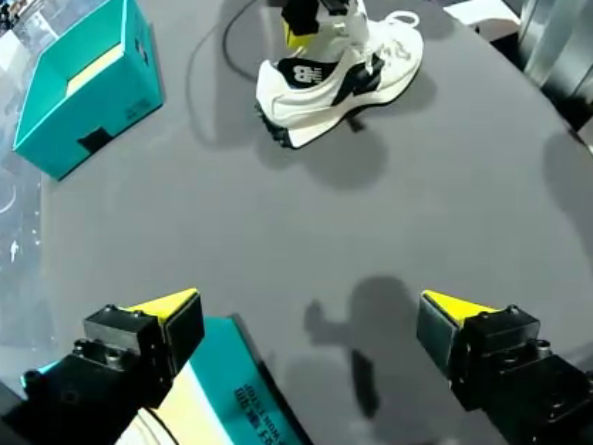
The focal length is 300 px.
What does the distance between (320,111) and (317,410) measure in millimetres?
372

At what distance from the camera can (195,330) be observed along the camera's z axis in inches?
4.41

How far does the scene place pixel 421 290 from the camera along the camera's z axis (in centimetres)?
32.7

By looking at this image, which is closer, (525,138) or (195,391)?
(195,391)

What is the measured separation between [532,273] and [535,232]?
0.190 ft

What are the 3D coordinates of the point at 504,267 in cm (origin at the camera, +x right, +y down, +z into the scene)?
(25.8, 6.6, 31.1)

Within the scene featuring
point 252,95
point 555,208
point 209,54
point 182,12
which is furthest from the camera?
point 182,12

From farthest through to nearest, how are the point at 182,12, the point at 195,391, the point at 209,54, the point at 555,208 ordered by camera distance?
the point at 182,12 > the point at 209,54 > the point at 555,208 > the point at 195,391

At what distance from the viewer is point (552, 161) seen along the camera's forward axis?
331 millimetres

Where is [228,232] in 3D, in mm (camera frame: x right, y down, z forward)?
(-91, 14, 393)

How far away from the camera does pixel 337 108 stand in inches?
15.46

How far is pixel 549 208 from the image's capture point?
31.5 centimetres

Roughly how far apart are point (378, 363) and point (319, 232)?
6.93 inches

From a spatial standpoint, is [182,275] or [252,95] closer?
[182,275]

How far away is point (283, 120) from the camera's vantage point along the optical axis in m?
0.366

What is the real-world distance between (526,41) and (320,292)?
2.929 ft

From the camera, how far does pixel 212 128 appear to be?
1.485 feet

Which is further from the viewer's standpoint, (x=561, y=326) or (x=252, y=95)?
(x=252, y=95)

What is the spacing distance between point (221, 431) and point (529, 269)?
0.389m

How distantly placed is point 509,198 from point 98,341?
44.0 cm

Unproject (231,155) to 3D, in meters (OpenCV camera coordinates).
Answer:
(-0.098, -0.097, 0.430)

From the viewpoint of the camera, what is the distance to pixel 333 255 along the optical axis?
14.18 inches

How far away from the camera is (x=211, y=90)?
48.2cm
